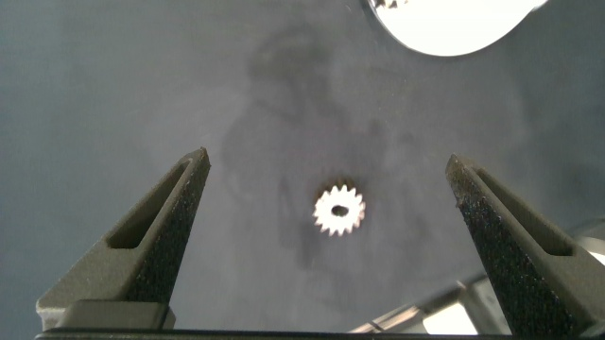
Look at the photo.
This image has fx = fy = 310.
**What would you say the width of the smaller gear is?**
4.0 cm.

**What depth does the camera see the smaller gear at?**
25.4 cm.

